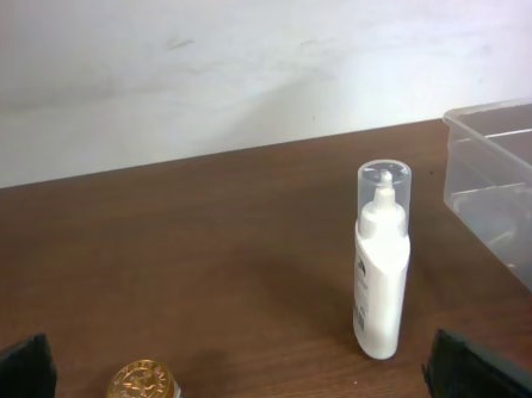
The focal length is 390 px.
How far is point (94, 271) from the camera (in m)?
0.409
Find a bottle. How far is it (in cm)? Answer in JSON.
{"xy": [382, 242], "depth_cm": 22.5}
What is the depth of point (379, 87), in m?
0.593
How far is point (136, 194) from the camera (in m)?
0.545
